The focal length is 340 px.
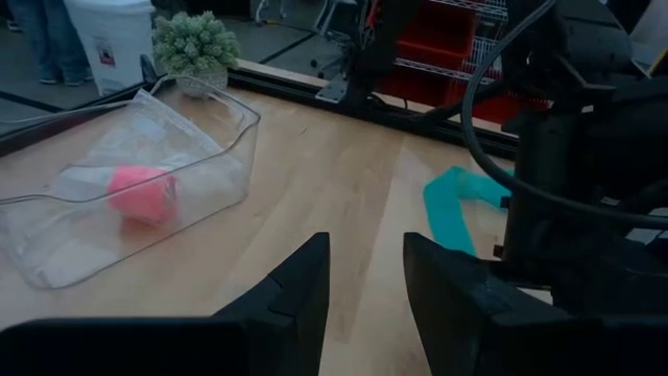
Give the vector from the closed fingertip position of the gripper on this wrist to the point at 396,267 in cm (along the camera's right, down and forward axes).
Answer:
(5.7, 6.7, 27.1)

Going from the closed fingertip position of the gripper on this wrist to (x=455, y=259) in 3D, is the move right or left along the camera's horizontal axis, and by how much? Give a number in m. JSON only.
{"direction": "right", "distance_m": 0.020}

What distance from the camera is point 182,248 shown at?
35.4cm

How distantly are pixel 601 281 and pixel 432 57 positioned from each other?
1.848m

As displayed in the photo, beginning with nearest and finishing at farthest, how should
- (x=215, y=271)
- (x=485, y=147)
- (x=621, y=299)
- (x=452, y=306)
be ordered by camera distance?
(x=452, y=306) → (x=621, y=299) → (x=215, y=271) → (x=485, y=147)

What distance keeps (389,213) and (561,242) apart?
9.79 inches

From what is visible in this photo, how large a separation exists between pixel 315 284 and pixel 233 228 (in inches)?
13.21

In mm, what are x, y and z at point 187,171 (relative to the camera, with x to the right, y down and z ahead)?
(-162, -21, 366)

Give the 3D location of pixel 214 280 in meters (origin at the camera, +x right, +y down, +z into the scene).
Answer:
(-0.119, 0.087, 0.329)

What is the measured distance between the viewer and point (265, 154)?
1.738 feet

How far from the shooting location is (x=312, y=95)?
705 mm

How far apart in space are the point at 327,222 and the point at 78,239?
26.4 cm

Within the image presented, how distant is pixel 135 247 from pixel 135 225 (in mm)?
32

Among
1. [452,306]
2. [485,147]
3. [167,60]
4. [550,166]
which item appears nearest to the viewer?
[452,306]

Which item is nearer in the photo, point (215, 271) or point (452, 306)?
point (452, 306)

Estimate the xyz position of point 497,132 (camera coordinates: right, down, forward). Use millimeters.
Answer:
(334, -122, 696)

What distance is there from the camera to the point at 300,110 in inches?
27.00

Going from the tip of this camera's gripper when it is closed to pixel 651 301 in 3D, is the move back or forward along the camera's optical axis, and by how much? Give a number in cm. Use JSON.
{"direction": "forward", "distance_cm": 7.4}

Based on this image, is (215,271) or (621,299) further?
(215,271)

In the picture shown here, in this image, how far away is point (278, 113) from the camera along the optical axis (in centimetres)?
66.0

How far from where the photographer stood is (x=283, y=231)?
39.8 cm

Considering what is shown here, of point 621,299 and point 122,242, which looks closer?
point 621,299

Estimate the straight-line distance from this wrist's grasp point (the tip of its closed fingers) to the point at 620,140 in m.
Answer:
0.180

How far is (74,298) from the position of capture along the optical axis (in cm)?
29.0

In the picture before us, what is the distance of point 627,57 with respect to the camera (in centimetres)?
23.6

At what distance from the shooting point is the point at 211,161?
0.378m

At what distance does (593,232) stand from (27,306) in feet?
1.409
